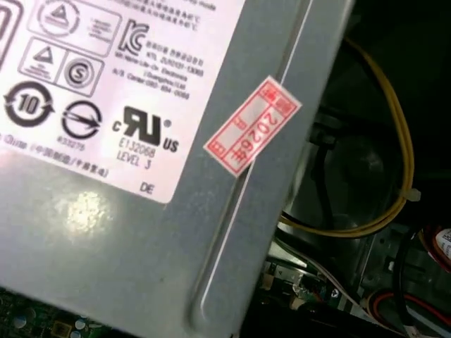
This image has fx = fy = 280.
### How long is the red sticker, measured along its longest visible side? Use cm.
1.5

### How far would I have to move to get from the grey power supply at (140, 232) to the red sticker at (252, 124) in a straight line? Use cm.
2.3

### Give me the depth of the grey power supply. Use cm.
4.1

### distance camera the red sticker
Use cm.
4.2

